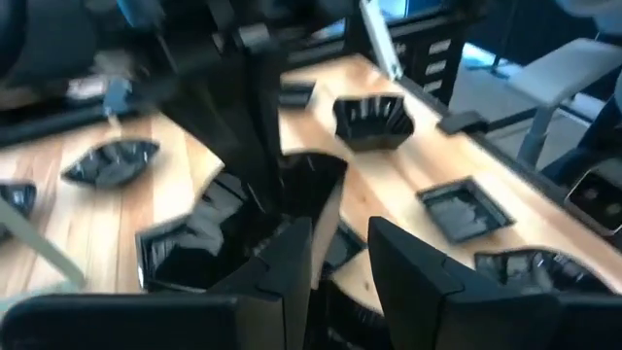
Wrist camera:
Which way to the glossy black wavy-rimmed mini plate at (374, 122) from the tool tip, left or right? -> right
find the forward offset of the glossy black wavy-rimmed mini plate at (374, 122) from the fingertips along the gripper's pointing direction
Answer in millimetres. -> 267 mm
